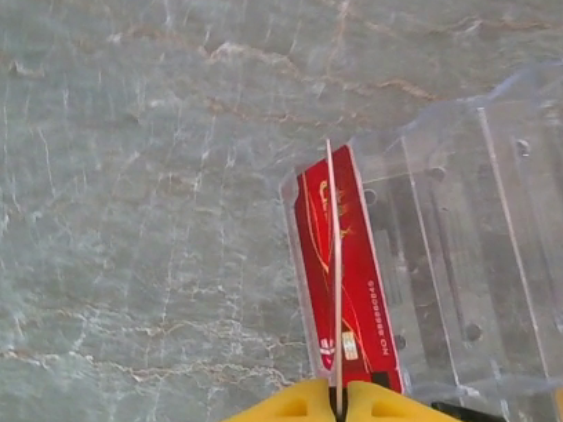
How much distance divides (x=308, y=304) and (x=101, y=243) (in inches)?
3.77

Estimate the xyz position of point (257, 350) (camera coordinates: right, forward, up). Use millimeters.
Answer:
(-10, 240, -61)

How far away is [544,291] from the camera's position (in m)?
0.182

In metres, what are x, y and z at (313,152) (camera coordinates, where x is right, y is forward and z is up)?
(0.016, 0.256, 0.028)

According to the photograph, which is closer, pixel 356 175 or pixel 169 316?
pixel 356 175

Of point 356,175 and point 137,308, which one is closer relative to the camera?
point 356,175

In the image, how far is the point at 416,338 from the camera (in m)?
0.237

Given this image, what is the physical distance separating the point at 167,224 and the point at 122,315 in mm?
44

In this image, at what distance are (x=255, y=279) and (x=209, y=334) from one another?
3.1 cm

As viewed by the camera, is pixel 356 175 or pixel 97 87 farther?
pixel 97 87

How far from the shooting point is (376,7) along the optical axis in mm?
269

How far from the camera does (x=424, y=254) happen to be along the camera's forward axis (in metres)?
0.245

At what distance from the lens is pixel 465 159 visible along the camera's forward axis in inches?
9.94

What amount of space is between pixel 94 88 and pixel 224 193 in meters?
0.079

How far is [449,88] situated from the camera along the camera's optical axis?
0.261m

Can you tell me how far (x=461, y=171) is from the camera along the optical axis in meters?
0.251

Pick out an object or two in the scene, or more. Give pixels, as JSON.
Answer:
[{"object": "thin card", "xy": [334, 253]}]

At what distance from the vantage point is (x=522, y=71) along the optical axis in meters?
0.259
